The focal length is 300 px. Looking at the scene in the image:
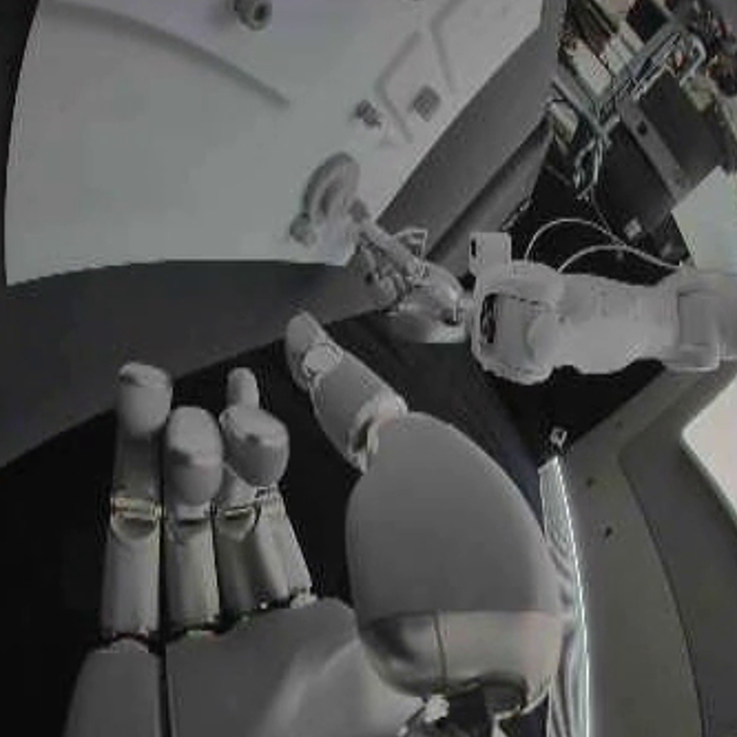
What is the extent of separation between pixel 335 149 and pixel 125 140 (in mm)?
168

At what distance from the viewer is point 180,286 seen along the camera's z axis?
0.663 ft

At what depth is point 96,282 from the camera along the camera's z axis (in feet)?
0.428

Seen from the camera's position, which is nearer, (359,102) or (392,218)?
(359,102)

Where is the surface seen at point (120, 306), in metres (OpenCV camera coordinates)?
(-0.166, -0.042, 0.159)

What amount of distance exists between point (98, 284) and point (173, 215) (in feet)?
0.191

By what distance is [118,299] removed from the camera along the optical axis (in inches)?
6.09

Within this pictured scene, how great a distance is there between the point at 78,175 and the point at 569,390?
4.125 meters

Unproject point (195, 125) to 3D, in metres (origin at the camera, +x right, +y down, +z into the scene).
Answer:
(-0.084, -0.108, 0.125)

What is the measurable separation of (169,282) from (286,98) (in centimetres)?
13.2

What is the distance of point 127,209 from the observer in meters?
0.121

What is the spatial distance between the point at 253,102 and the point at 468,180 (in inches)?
22.18

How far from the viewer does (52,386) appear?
0.134 m

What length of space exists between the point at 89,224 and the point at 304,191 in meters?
0.171

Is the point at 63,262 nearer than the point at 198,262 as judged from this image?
Yes

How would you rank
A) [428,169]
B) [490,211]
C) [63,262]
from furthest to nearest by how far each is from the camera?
[490,211] > [428,169] > [63,262]

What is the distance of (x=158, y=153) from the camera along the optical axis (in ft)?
0.386

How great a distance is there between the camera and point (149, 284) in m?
0.172

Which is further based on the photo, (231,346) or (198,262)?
(231,346)

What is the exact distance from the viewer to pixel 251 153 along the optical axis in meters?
0.170

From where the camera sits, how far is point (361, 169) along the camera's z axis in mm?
286

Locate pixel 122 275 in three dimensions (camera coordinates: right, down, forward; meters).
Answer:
(-0.151, -0.055, 0.147)

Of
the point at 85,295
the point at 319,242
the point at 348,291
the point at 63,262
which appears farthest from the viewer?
the point at 348,291
